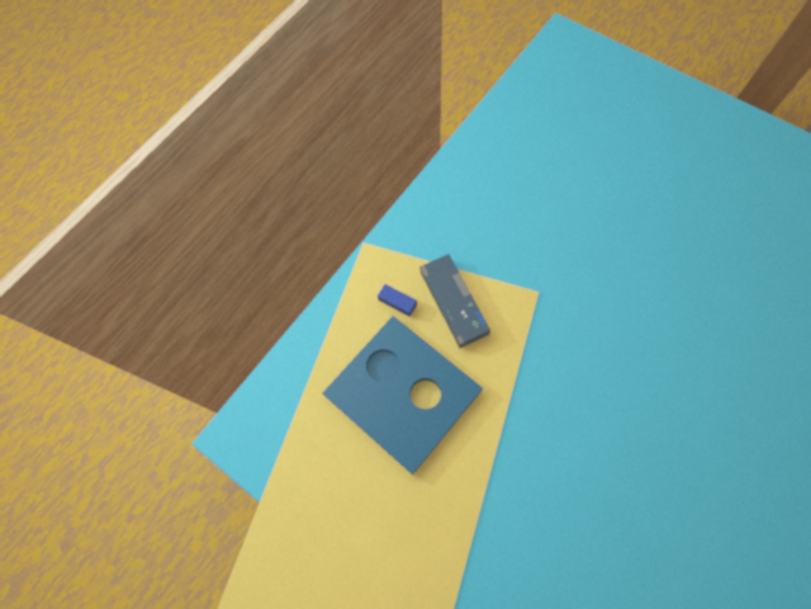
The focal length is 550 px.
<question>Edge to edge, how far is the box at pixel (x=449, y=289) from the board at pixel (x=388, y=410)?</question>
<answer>around 3.0 centimetres</answer>
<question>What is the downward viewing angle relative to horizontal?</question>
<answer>around 69°</answer>
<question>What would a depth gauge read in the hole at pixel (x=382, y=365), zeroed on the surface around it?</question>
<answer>around 1.1 centimetres</answer>
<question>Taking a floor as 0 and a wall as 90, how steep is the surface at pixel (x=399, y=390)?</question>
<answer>around 0°</answer>
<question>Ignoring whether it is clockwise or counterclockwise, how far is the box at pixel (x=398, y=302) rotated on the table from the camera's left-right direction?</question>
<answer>around 30°</answer>
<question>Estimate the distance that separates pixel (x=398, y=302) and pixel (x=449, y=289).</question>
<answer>around 8.5 centimetres</answer>
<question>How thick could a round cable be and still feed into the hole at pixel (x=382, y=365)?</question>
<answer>around 5.3 centimetres</answer>
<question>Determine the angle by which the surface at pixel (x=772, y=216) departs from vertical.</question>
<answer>around 90°</answer>
